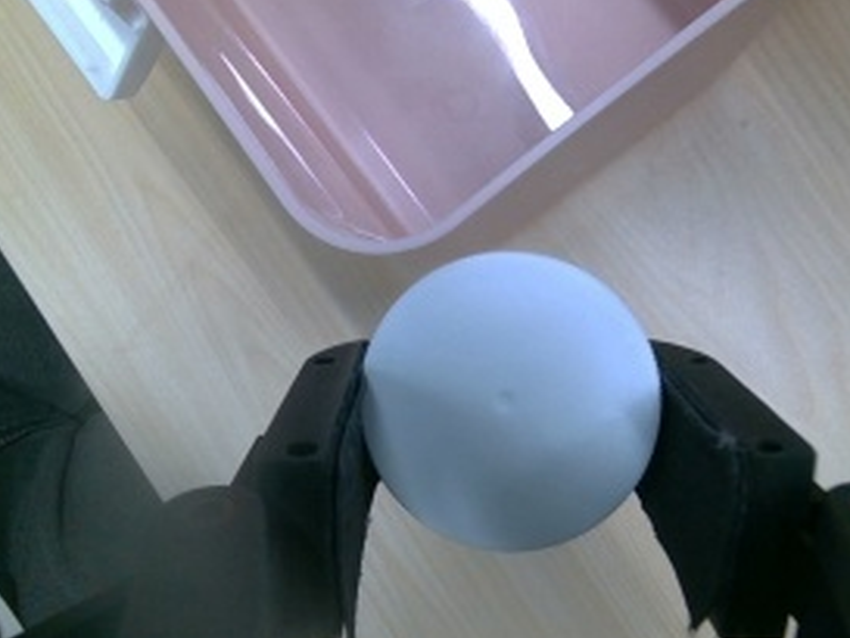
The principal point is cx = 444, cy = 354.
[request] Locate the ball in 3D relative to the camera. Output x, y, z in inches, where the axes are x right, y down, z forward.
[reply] (0.3, 0.1, 3.5)
